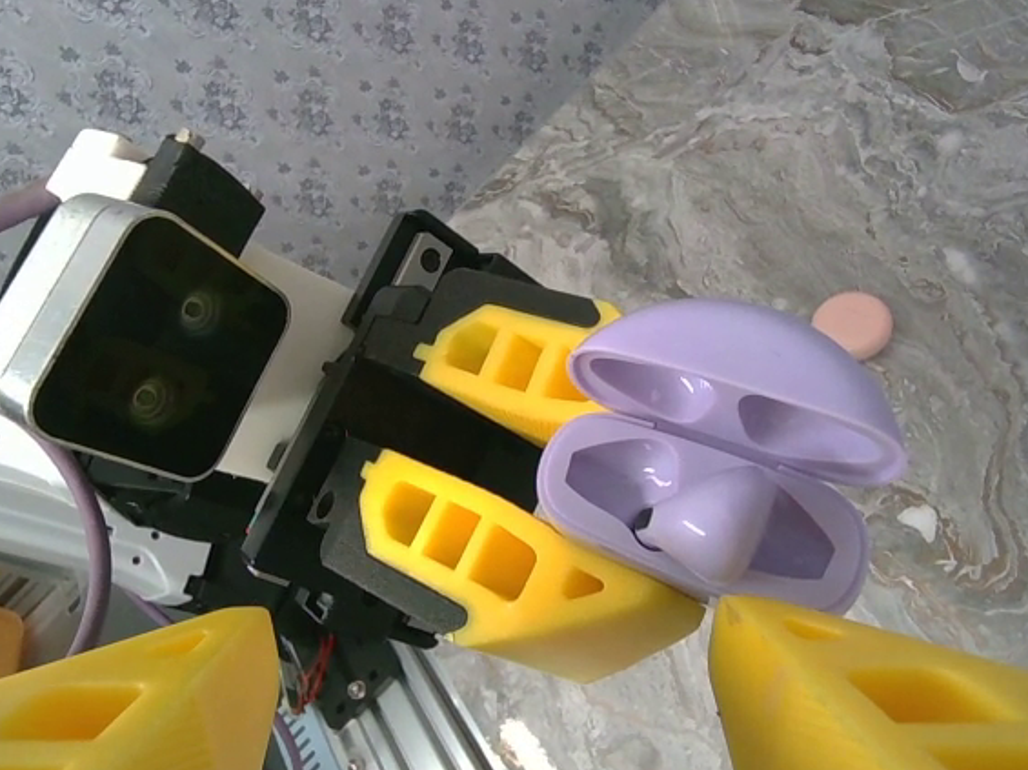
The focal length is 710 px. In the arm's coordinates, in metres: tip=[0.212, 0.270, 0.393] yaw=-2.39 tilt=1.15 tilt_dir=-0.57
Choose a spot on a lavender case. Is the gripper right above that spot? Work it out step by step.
Lavender case: at (743, 410)
Where the gripper would land: (611, 696)
Offset right in the picture ≈ 0.037 m
Offset up in the picture ≈ 0.027 m
Picture right, in the arm's axes = (cos(yaw), sin(yaw)) = (cos(-2.39), sin(-2.39)) = (-0.731, -0.683)
Picture up, in the arm's axes = (-sin(yaw), cos(yaw)) = (0.683, -0.731)
Move = offset right × picture right + offset up × picture up = 0.037 × (-0.731, -0.683) + 0.027 × (0.683, -0.731) = (-0.009, -0.045) m
Goal = tip + move = (0.212, 0.270) + (-0.009, -0.045) = (0.203, 0.225) m
Distance to move = √((-0.009)² + (-0.045)²) = 0.046 m
Lined up (within 0.02 m)? 0.046 ≥ 0.02, so no
